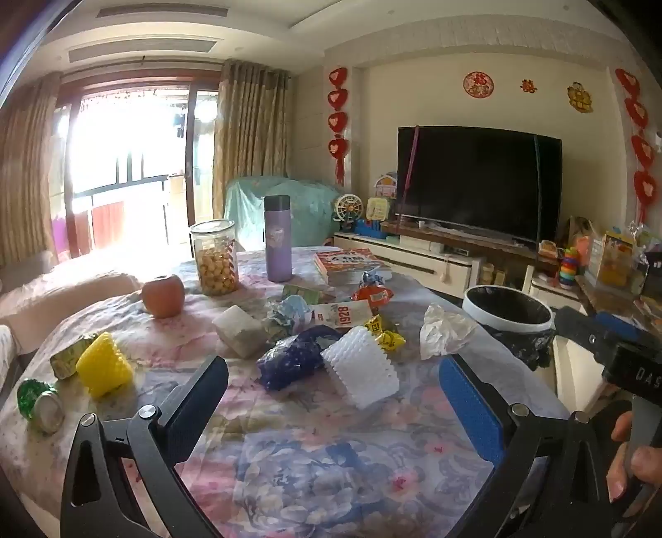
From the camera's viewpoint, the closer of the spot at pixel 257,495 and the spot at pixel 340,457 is the spot at pixel 257,495.
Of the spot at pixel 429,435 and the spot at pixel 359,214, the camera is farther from the spot at pixel 359,214.
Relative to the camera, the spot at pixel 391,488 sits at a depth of 16.4 cm.
